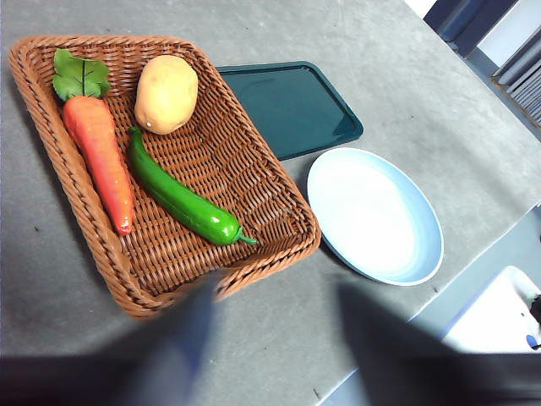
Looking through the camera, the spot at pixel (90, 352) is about 28.9cm away.
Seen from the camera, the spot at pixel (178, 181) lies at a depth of 39.5cm.
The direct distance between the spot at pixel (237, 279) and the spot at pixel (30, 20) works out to 39.5cm.
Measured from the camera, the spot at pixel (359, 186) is 52.7cm away.
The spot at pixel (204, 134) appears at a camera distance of 43.5cm.
